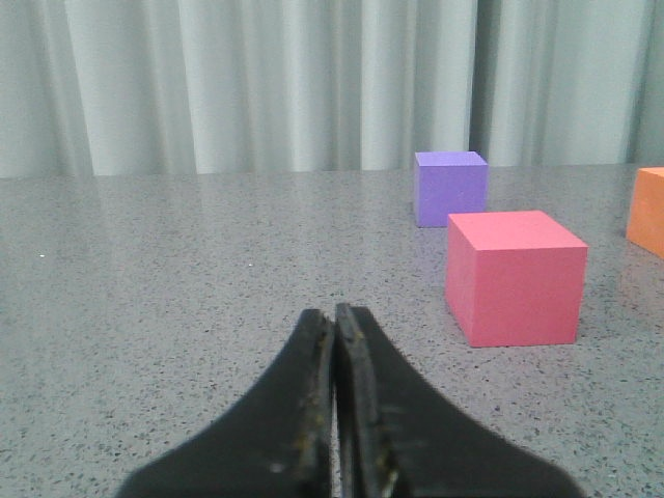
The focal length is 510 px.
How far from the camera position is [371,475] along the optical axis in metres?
0.070

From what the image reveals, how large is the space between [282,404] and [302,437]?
0.010 metres

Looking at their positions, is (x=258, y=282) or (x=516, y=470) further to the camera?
(x=258, y=282)

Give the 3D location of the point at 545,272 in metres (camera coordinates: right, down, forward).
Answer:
(0.114, 0.025, 0.275)

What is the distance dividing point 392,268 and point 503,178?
0.303 metres

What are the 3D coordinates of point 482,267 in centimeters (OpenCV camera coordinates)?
(8.0, 2.2, 27.3)

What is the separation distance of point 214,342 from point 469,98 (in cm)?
50.9

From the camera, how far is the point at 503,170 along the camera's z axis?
67.0 cm

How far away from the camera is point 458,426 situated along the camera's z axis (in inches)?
2.79

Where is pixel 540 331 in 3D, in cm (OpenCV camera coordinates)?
(11.6, 5.9, 28.8)

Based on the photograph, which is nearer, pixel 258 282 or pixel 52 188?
pixel 258 282

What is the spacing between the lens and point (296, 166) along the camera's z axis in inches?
27.81

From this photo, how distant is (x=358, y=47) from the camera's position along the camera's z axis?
667 millimetres

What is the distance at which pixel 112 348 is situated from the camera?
300mm

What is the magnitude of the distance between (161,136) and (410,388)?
0.710 m

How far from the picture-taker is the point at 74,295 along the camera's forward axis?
1.203 feet

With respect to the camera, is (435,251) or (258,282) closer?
(258,282)

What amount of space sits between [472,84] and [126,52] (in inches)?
18.20

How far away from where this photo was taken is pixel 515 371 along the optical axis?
0.879 ft

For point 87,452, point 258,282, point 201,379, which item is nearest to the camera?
point 87,452

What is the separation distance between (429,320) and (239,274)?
15.2 cm

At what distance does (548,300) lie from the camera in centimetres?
28.1

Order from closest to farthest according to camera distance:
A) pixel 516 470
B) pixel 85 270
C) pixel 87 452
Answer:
pixel 516 470 → pixel 87 452 → pixel 85 270
